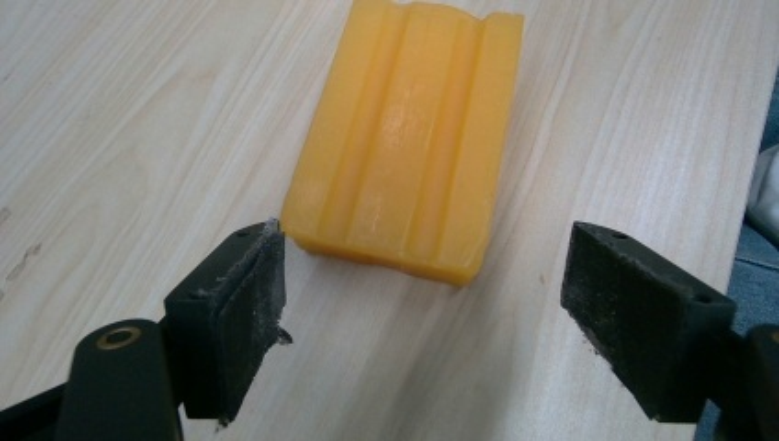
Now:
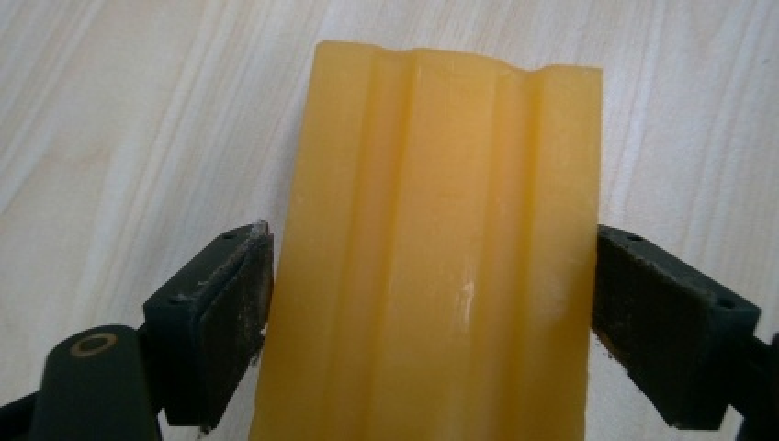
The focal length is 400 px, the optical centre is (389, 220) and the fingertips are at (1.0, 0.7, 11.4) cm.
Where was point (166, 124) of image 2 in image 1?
[253, 60]
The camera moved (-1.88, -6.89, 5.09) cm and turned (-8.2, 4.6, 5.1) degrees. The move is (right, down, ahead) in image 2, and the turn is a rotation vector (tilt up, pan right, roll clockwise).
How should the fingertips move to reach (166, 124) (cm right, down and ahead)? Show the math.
Match in image 1: (253, 60)
Lens distortion: small
Corrected for the turn = (253, 60) rotated by (8.2, -4.6, -5.1) degrees = (187, -2)
Disparity in y = -2 − 124 = -126 px
Pixels from centre = -2 − 220 = -222 px
Depth = (focal length × move down − pixels from centre × move ahead) ÷ disparity = (400 × (-6.89) − (-222) × 5.09) ÷ (-126) = (-2756 − (-1129.98)) ÷ (-126) = -1626.02 ÷ (-126) = 12.9 cm
Right of the camera ≈ -7.3 cm
Down from the camera ≈ -3.2 cm
Offset = (right, down, depth) − fingertips = (-7.3, -3.2, 12.9) − (1.0, 0.7, 11.4) = (-8.3, -3.9, 1.5) cm
Between the fingers? no
